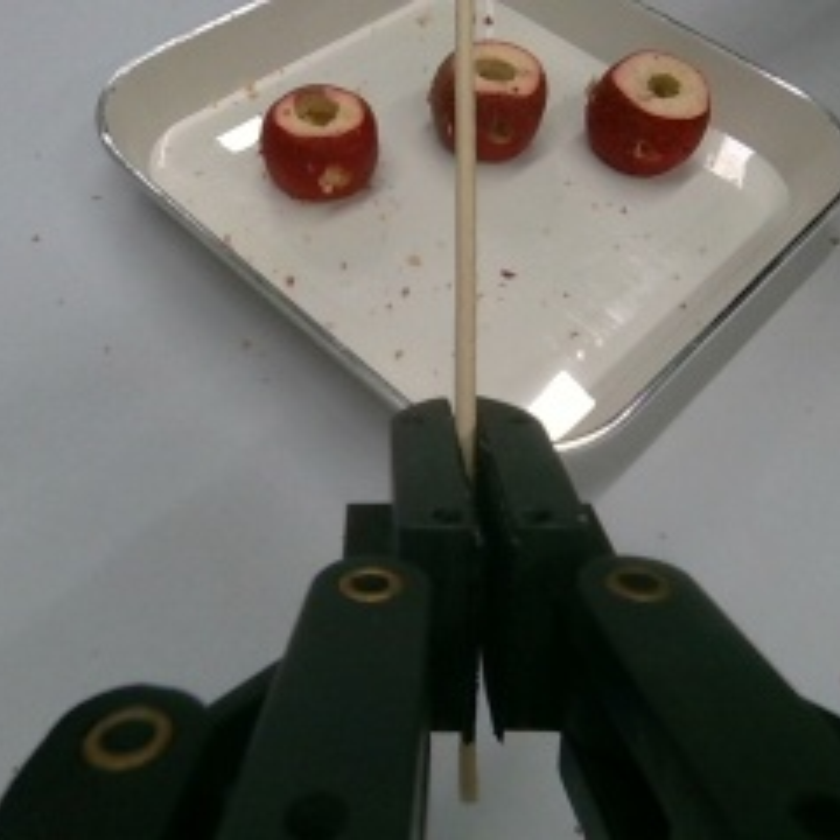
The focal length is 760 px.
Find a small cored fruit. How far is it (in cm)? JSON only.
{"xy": [323, 148], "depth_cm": 17.7}
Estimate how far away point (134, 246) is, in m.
0.184
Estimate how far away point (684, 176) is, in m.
0.204
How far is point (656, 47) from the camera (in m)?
0.218
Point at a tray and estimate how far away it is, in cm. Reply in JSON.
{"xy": [624, 260], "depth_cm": 18.7}
